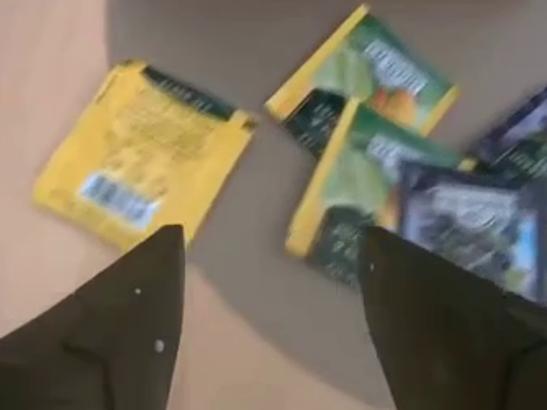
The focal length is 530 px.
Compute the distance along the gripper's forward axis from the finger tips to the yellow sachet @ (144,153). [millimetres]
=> ~109 millimetres
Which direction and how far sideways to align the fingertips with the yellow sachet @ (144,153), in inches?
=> 1.8 inches to the left
